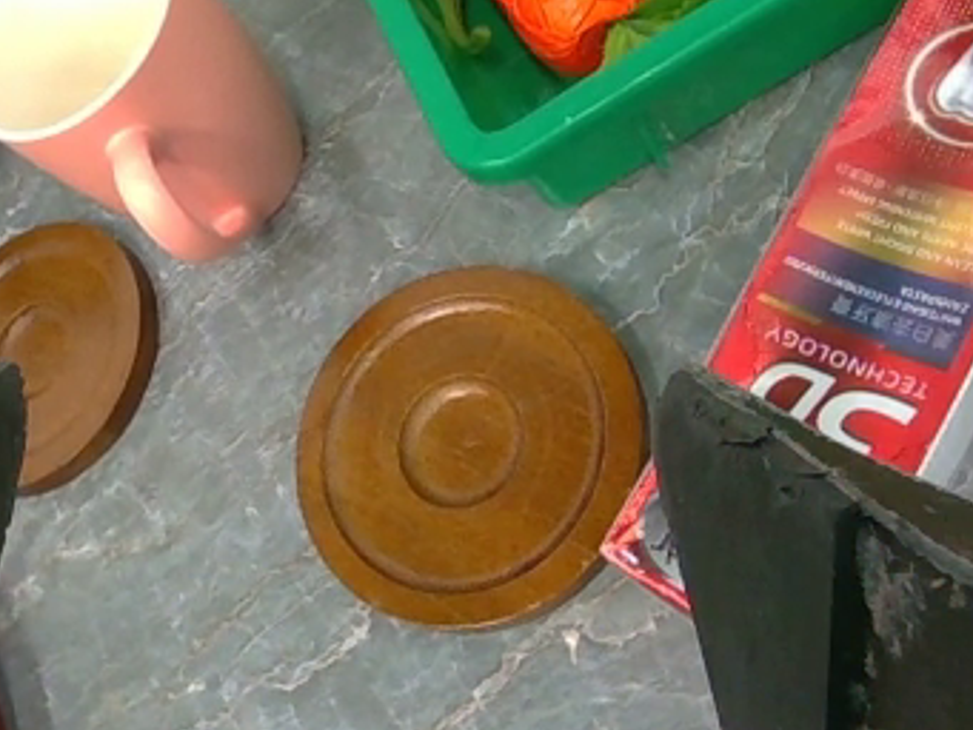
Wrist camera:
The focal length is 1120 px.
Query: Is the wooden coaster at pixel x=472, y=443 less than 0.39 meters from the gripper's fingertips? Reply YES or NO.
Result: YES
